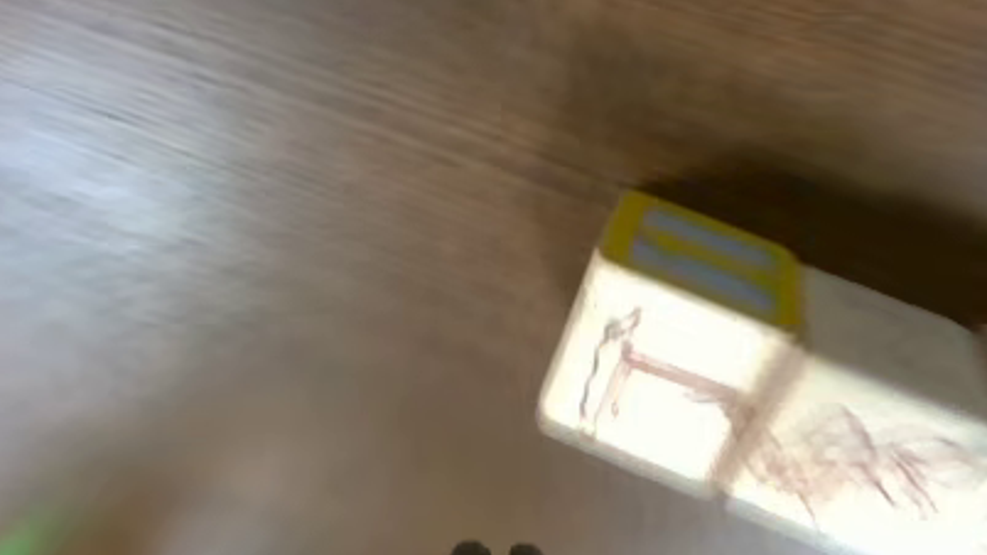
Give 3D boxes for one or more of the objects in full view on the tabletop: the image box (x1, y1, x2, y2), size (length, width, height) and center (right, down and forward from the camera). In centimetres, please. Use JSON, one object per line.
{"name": "white wooden block", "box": [538, 194, 798, 494], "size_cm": [3.1, 2.8, 3.5], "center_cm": [2.8, 0.7, 12.5]}

